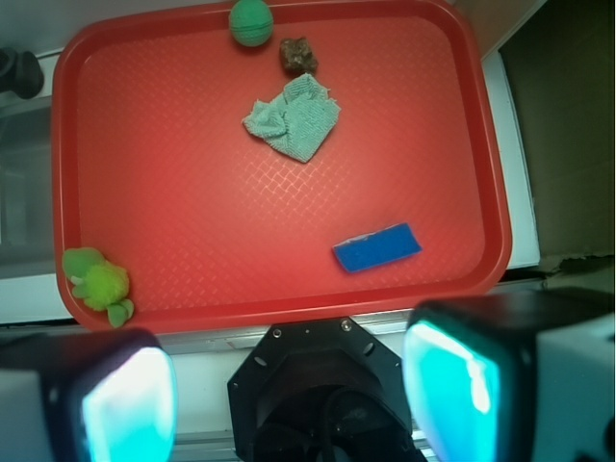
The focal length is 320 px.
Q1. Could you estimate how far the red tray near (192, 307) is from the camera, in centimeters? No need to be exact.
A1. 28 centimeters, roughly.

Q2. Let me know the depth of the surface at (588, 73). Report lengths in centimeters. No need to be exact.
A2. The depth is 22 centimeters.

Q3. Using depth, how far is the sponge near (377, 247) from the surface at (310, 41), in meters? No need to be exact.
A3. I get 0.21 meters.

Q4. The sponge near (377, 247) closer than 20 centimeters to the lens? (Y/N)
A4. N

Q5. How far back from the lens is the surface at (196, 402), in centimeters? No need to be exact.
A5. 27 centimeters, roughly.

